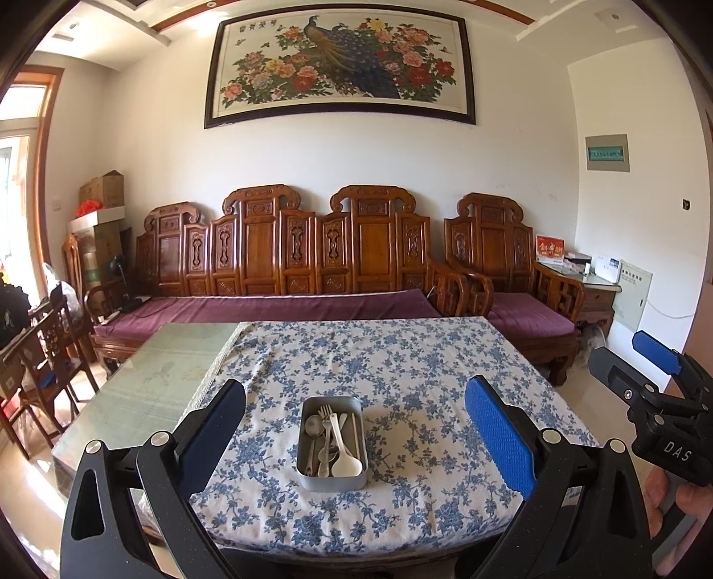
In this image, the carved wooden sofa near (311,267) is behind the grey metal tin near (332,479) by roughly 125.8 cm.
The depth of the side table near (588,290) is 119.2 cm.
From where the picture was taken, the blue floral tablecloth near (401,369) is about 75.4 cm away.
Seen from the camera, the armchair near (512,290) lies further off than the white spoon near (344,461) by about 123.6 cm.
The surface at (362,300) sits 153.8 cm from the camera.
